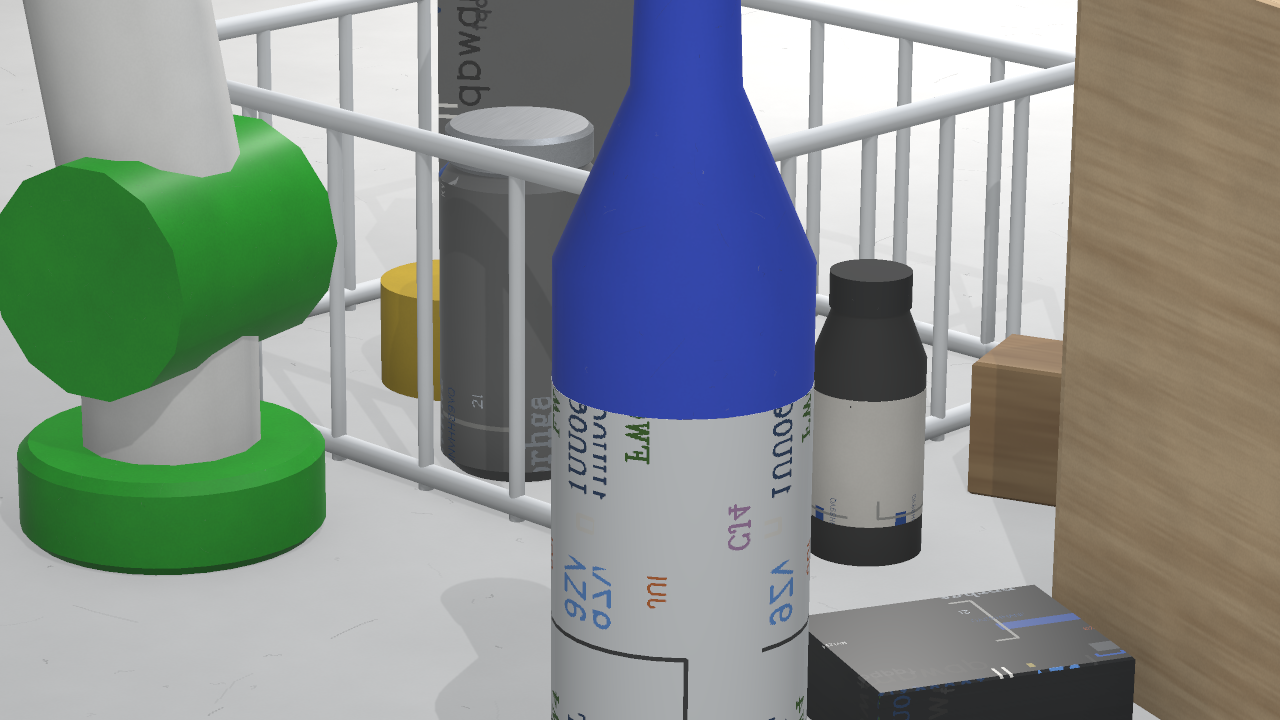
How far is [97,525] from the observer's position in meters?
1.371

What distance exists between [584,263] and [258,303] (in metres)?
0.327

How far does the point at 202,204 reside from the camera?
1.356 m

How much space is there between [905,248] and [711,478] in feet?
1.903

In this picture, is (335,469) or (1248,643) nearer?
(1248,643)

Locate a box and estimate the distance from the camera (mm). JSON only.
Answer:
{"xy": [966, 661], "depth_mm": 1225}

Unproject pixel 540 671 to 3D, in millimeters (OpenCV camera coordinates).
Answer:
(-34, 105, 1293)

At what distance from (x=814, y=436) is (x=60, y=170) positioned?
0.286 m

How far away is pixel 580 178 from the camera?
4.489ft

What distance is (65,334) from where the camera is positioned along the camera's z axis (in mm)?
1368

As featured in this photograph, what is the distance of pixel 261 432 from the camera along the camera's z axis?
4.664ft

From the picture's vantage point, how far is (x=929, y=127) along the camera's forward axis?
6.642ft

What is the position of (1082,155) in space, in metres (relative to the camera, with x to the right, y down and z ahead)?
(0.145, -0.067, 1.258)

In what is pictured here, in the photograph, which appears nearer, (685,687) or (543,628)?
(685,687)

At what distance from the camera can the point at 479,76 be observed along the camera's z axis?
1595 millimetres

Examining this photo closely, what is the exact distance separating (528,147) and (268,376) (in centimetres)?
22.1

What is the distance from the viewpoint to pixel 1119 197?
124.0cm

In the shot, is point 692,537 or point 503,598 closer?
point 692,537
